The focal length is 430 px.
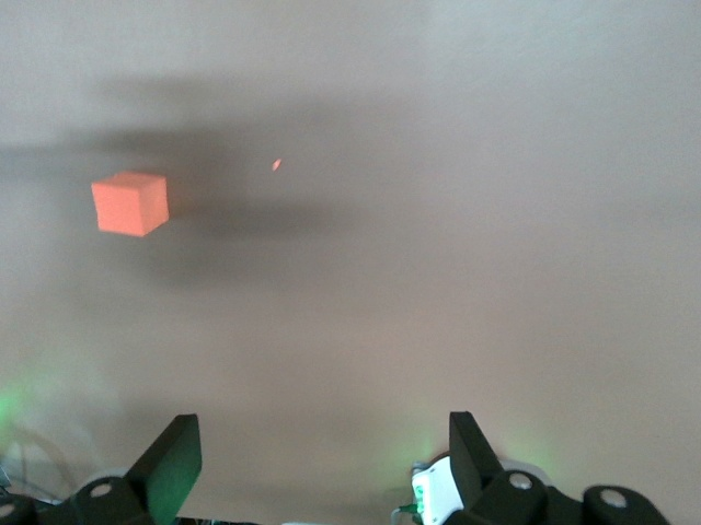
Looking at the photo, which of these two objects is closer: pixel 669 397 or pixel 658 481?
pixel 669 397

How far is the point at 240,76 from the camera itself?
49.0 cm

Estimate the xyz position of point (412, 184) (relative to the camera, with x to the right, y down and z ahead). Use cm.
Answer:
(7.2, -9.8, 52.0)

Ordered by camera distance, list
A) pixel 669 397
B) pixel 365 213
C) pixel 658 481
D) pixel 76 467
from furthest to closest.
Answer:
pixel 76 467, pixel 658 481, pixel 669 397, pixel 365 213

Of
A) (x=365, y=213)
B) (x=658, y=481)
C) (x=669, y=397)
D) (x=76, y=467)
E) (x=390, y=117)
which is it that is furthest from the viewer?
(x=76, y=467)

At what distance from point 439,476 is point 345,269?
1.248 ft

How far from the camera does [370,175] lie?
0.522m

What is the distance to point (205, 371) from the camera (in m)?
0.702

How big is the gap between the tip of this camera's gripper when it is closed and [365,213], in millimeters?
402

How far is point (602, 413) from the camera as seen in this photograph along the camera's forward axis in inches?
24.97

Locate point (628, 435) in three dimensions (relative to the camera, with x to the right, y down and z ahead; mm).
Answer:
(423, 264, 645)

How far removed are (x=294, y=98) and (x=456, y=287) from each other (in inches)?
12.46

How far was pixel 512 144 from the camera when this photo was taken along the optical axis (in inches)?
19.06

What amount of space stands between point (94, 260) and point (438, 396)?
22.19 inches

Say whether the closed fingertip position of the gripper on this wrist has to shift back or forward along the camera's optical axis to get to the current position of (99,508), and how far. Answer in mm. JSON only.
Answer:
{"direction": "back", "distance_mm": 68}

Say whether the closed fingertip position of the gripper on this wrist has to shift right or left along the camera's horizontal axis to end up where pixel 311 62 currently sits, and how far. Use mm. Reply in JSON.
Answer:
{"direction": "left", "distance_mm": 36}

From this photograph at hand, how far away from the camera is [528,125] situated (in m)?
0.472

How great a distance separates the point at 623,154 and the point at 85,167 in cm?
67.1

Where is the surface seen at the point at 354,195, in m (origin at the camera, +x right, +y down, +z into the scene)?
(0.001, -0.087, 0.536)

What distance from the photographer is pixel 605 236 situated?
51.7 cm

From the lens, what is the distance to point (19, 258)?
648 mm

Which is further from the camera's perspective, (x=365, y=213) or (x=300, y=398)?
(x=300, y=398)

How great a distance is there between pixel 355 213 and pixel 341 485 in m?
0.533

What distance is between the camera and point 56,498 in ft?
3.059

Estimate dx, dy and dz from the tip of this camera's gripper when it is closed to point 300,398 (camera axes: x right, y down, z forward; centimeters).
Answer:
(-7.6, 16.3, 53.7)

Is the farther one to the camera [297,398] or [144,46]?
[297,398]

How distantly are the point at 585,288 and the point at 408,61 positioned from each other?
0.362m
